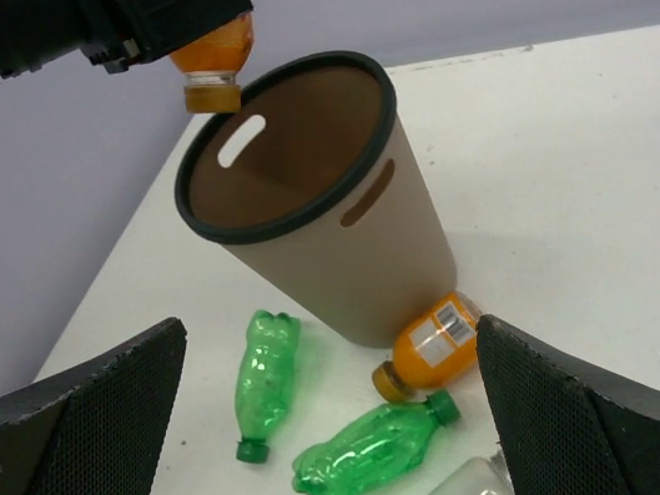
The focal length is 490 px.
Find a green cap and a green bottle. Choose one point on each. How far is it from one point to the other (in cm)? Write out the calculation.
Green cap: pixel (441, 403), depth ≈ 42.8 cm
Green bottle: pixel (388, 440), depth ≈ 42.9 cm
Difference in the image plane ≈ 5.6 cm
Depth difference = 42.9 - 42.8 = 0.1 cm
Distance = √(difference in the image plane² + depth difference²) = √(5.6² + 0.1²) = 5.6 cm
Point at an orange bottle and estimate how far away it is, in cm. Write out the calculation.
Pixel: (434, 349)
Edges: (380, 393), (479, 314)
Size in the image = √((479 - 380)² + (393 - 314)²) = 127 px
True size ≈ 11.9 cm
Depth = focal length × true size / size in the image = 490 × 11.9 / 127 = 45.9 cm
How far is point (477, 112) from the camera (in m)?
0.65
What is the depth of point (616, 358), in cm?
41.8
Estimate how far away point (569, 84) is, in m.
0.60
